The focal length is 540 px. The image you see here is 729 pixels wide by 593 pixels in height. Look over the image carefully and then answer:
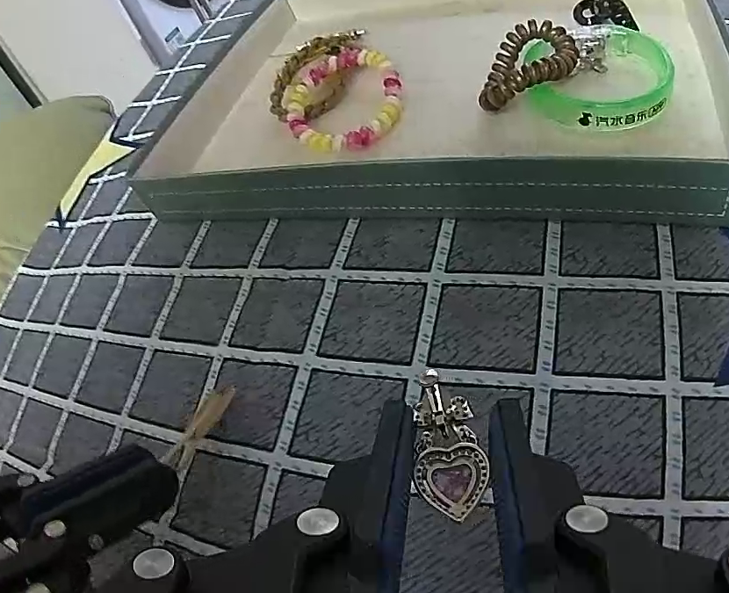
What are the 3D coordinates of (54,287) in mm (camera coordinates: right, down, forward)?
(-194, -4, 296)

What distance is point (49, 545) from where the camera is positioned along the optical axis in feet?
0.404

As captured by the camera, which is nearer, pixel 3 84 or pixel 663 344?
pixel 663 344

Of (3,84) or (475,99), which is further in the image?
(3,84)

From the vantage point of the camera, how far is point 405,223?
0.224 m

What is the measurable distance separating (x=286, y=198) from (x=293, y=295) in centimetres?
4.4

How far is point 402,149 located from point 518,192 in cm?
7.5

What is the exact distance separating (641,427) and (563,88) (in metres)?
0.167

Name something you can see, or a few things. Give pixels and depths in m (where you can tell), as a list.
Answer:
- green bangle [601,83]
- beaded bracelet [344,95]
- cord [206,416]
- green tray [451,192]: 0.201 m
- brown coil hair tie [520,69]
- silver heart pendant [451,469]: 0.123 m

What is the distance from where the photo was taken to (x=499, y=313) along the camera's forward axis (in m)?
0.186

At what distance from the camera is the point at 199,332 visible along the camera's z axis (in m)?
0.230

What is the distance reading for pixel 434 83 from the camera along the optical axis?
0.269 metres

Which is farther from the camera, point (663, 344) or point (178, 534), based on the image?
point (178, 534)

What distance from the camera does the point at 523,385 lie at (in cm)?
16.8

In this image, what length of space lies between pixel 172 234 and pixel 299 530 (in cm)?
22.9

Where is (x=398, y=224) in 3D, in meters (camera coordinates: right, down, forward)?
(0.014, -0.030, 0.225)

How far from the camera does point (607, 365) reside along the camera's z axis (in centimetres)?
16.1

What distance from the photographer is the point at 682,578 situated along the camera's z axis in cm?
6.2
